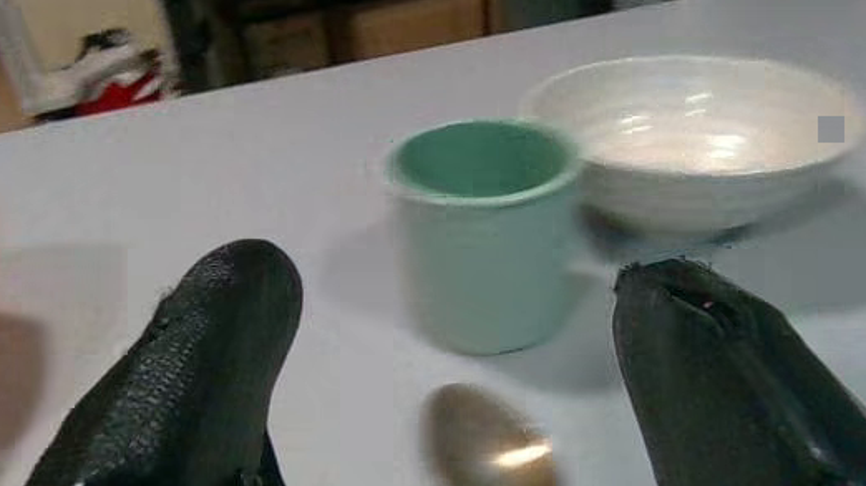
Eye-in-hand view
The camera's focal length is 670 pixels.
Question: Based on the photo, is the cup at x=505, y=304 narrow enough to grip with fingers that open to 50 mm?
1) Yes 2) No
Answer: 2) No

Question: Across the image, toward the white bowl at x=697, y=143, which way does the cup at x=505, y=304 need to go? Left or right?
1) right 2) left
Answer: 1) right

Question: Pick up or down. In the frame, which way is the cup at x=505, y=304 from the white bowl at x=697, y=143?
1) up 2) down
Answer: 2) down

